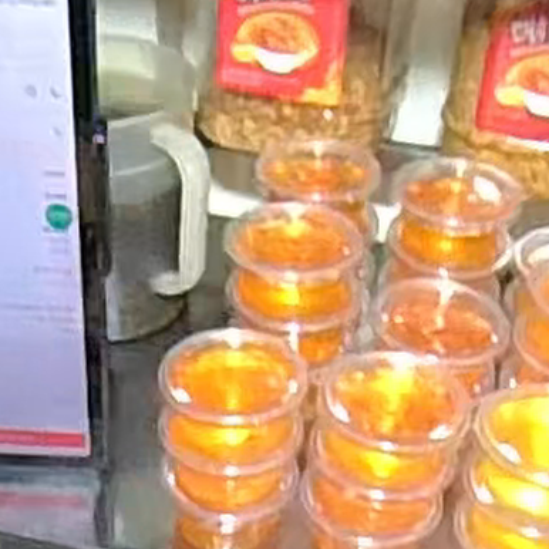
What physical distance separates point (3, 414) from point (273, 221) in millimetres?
155

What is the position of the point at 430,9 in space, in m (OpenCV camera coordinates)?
(0.093, -0.158, 0.693)

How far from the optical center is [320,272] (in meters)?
0.497

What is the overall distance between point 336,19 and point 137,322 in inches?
7.66

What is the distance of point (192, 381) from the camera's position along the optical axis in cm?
47.9

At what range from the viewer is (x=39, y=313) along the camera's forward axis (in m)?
0.487

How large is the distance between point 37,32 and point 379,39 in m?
0.239

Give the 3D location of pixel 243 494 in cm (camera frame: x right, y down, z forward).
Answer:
(-1.3, 9.6, 48.2)

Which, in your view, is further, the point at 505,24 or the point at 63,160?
the point at 505,24

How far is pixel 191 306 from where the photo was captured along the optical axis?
660mm

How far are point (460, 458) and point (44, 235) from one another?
0.197m

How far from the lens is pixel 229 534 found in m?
0.490

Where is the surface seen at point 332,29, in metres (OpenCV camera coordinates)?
(0.029, -0.125, 0.591)

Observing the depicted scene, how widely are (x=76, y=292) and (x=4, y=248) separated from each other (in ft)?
0.115

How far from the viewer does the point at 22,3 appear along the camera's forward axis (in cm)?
42.0

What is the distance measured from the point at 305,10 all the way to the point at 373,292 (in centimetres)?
14.8

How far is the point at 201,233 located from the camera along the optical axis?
1.864ft

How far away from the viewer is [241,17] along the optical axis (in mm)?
605

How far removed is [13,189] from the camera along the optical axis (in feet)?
1.510
